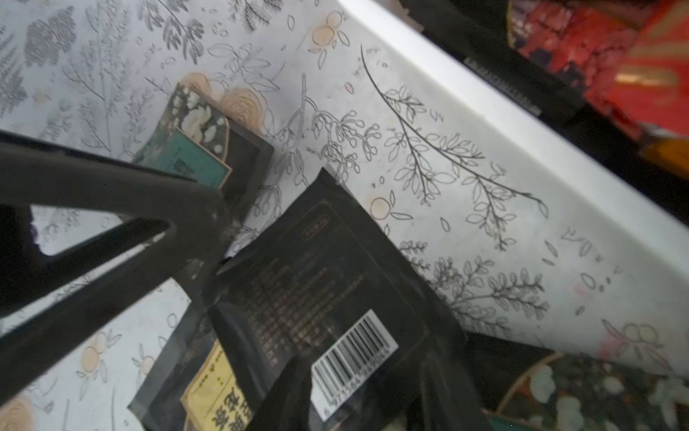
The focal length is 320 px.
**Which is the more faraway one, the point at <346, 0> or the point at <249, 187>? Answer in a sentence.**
Between the point at <346, 0> and the point at <249, 187>, the greater distance from the camera belongs to the point at <249, 187>.

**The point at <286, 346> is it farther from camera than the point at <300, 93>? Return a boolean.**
false

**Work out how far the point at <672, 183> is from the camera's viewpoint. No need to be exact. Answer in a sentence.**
The point at <672, 183> is at a depth of 8 cm.

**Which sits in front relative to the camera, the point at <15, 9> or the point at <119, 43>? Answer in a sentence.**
Between the point at <15, 9> and the point at <119, 43>, the one closer to the camera is the point at <119, 43>.

